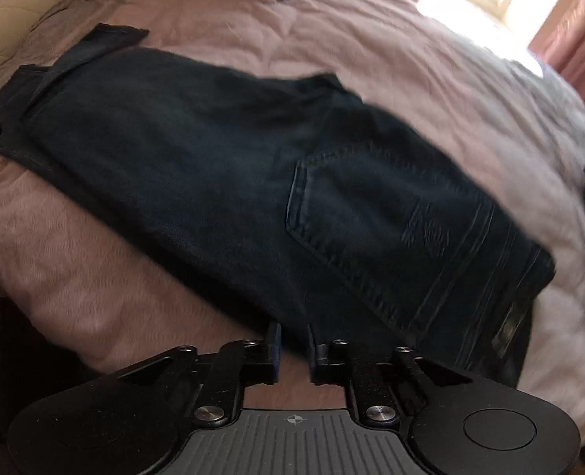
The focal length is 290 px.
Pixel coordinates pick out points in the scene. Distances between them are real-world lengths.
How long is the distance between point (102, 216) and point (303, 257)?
179 mm

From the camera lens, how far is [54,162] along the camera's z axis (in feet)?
0.76

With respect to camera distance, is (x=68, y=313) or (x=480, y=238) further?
(x=480, y=238)

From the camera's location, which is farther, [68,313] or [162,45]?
[162,45]

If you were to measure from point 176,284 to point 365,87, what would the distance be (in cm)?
38.6

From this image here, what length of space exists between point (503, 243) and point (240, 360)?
297mm

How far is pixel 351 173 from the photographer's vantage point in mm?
264

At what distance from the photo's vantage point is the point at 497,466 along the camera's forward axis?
31mm

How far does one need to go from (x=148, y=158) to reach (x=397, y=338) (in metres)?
0.27

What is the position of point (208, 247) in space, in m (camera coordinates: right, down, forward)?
(-0.062, 0.007, 0.214)

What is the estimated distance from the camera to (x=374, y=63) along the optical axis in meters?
0.43

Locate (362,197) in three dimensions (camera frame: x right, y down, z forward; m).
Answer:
(0.062, -0.036, 0.257)

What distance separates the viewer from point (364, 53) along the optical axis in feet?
1.45

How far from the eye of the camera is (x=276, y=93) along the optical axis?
0.30m

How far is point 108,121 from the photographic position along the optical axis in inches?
10.06

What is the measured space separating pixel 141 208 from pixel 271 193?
0.360ft

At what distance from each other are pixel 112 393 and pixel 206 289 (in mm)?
158

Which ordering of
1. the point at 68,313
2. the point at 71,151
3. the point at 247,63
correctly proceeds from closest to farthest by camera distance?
the point at 68,313 → the point at 71,151 → the point at 247,63

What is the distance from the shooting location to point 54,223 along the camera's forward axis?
0.20m

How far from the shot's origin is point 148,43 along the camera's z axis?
1.350 feet

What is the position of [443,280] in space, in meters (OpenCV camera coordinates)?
(0.137, 0.036, 0.238)

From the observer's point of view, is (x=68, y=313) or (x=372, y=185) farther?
(x=372, y=185)

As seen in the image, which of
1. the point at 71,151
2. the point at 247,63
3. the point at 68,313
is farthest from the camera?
the point at 247,63
